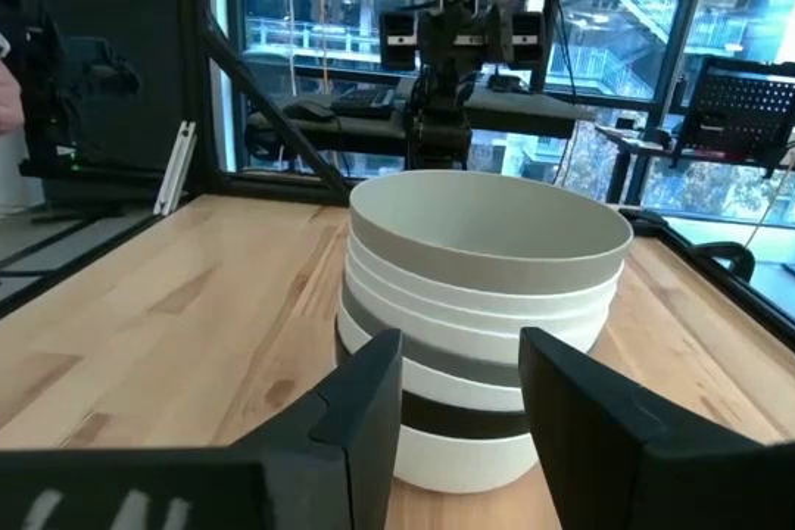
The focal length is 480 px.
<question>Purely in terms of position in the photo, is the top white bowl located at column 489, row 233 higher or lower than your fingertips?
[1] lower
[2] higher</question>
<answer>2</answer>
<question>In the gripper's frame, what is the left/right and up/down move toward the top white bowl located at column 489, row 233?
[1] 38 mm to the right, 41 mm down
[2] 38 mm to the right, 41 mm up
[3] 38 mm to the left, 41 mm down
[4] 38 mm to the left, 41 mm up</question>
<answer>1</answer>
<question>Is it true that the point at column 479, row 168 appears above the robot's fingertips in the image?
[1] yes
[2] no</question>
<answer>1</answer>
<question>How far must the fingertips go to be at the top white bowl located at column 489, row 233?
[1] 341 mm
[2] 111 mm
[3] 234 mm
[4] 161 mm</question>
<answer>3</answer>
